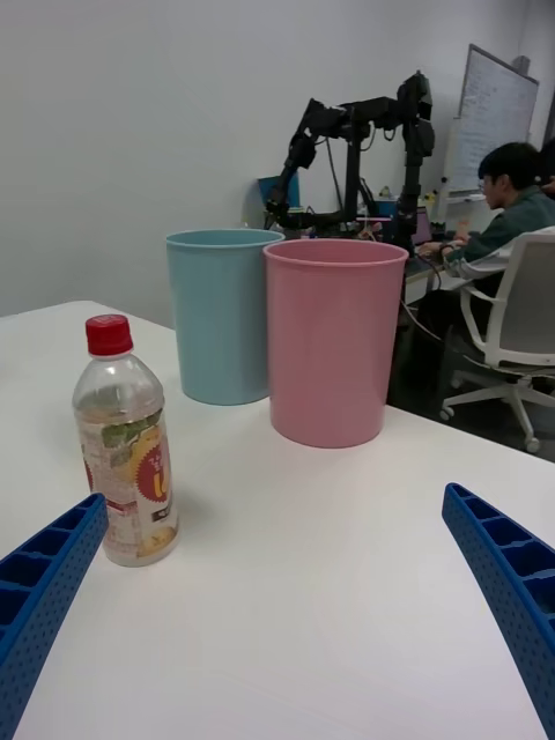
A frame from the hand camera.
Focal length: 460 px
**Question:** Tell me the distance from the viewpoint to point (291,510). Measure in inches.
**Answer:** 17.5 in or so.

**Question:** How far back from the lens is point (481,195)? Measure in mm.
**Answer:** Somewhere near 3592 mm.

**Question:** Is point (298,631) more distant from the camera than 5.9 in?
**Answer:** yes

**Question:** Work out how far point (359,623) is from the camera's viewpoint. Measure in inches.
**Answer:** That's 13.1 in.

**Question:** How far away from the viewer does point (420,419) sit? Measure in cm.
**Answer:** I'd estimate 60.8 cm.

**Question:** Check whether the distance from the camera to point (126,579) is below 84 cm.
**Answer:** yes

